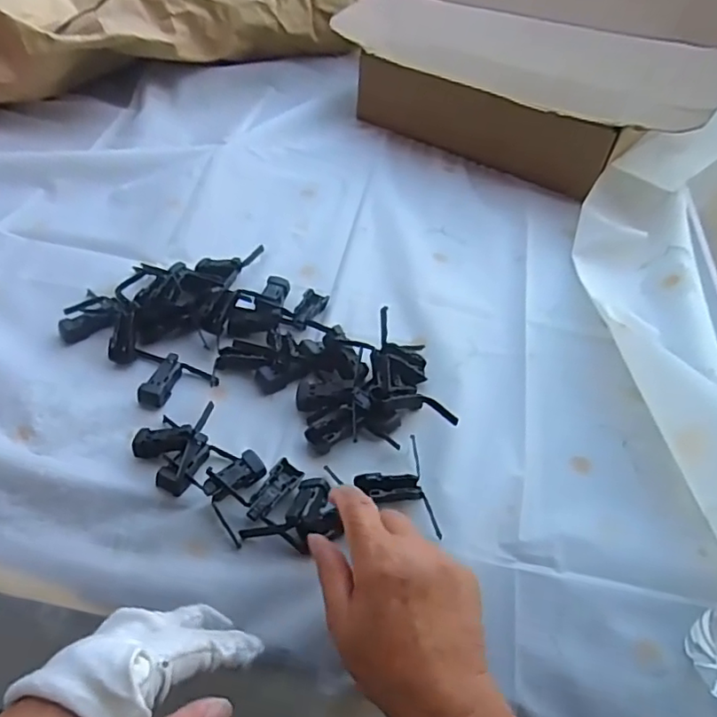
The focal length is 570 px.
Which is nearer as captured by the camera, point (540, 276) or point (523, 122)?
point (540, 276)

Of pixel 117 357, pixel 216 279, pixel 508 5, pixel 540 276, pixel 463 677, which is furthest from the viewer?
pixel 508 5

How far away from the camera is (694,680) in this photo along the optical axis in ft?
1.095

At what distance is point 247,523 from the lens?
0.377 m

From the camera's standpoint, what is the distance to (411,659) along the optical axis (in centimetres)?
26.2

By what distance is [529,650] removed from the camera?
334 millimetres

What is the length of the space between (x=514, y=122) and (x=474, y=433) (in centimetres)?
40.5

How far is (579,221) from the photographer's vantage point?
25.18 inches

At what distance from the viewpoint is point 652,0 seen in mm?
711

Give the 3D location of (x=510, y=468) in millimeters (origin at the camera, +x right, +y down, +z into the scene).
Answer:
(109, 81, 419)

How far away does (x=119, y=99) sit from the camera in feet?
2.542

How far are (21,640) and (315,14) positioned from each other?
852mm

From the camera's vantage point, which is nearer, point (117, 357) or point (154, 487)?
point (154, 487)

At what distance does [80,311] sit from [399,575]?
37.9 cm

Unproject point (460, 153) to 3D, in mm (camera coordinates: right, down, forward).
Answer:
(120, -243, 751)

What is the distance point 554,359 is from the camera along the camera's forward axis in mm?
507

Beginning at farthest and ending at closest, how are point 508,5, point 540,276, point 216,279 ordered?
point 508,5, point 540,276, point 216,279

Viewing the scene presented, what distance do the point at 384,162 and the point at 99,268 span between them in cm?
35.1

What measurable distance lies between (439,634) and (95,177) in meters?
0.619

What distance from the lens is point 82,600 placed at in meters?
0.338

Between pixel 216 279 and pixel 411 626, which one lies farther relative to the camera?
pixel 216 279

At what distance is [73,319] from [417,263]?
329 millimetres

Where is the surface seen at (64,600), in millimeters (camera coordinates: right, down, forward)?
(-190, 156, 339)
